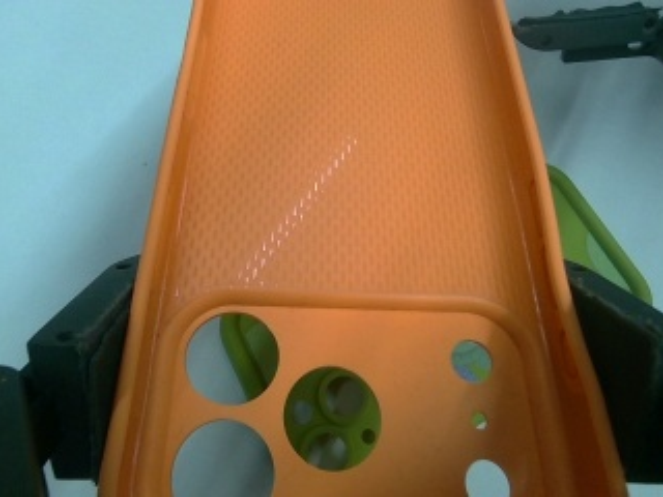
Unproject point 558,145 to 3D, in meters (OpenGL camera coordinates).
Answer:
(0.103, 0.047, -0.212)

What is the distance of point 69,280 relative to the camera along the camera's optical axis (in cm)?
15.6

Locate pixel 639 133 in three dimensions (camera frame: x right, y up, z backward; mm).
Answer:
(145, 54, -221)

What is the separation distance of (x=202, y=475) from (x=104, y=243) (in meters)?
0.09

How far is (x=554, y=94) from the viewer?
0.730 feet

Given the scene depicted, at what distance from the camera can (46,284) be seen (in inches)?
6.07

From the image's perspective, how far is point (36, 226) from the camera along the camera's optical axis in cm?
16.1

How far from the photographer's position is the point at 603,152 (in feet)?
0.70

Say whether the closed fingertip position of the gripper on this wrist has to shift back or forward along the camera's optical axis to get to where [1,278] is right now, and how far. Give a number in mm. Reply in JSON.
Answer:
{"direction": "forward", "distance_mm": 39}

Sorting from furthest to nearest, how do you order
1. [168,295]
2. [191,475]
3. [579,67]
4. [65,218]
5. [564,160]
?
[579,67] > [564,160] > [65,218] > [191,475] > [168,295]

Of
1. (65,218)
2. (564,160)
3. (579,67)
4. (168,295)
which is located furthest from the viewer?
(579,67)

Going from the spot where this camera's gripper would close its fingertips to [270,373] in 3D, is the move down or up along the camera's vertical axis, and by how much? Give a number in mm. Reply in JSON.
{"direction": "down", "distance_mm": 33}

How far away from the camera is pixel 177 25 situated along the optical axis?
205mm

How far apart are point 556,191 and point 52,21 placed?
0.23m

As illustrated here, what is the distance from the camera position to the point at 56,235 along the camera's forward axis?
161 millimetres

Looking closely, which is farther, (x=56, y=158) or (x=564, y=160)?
(x=564, y=160)

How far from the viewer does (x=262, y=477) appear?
143 millimetres

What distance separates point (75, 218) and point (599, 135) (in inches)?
9.14

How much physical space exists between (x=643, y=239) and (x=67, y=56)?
26.2 cm

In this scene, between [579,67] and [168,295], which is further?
[579,67]

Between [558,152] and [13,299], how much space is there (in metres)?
0.23

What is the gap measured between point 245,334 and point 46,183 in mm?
101

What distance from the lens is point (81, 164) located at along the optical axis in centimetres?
17.3

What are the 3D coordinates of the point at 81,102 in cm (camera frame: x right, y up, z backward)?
(-10.6, 6.2, -18.3)

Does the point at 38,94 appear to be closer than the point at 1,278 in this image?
No

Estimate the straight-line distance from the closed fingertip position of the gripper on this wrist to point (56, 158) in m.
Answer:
0.13

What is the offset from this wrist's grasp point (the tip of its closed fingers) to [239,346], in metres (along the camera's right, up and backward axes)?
(-0.032, -0.025, -0.031)
